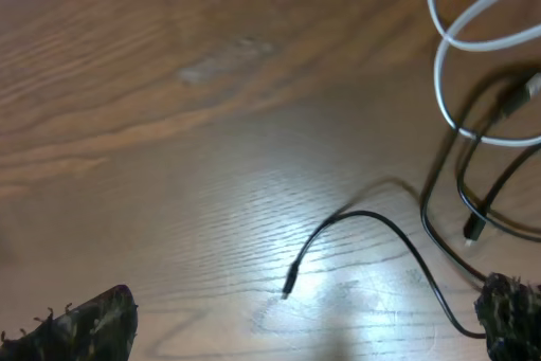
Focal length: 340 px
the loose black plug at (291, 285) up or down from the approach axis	down
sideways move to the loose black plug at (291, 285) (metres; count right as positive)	-0.007
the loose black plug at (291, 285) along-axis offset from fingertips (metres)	0.198
